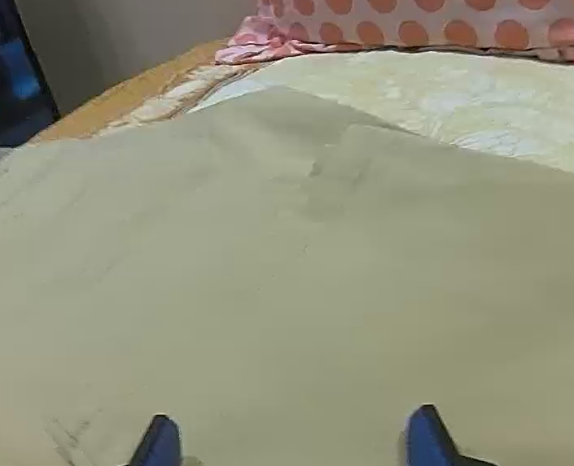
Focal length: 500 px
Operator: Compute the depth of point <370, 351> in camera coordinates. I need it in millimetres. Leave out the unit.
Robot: 147
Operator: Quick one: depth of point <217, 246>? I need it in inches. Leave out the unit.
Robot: 8.4
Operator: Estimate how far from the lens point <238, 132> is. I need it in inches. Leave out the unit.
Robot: 11.8
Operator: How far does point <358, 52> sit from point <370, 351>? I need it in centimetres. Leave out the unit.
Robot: 37.4
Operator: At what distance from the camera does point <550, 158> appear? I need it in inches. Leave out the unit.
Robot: 8.6
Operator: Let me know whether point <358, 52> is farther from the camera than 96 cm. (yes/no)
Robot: no
